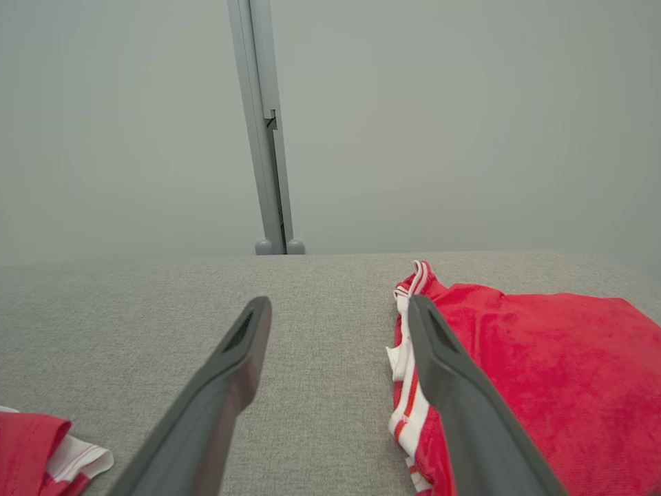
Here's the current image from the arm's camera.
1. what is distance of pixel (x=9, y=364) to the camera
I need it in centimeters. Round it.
24 centimeters
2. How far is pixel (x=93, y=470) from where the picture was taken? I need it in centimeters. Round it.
17 centimeters
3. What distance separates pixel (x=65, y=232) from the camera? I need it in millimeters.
803 millimeters
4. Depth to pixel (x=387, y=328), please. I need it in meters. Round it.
0.27 meters
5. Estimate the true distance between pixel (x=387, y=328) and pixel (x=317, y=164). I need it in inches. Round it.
21 inches
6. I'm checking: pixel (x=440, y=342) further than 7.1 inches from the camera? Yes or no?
No
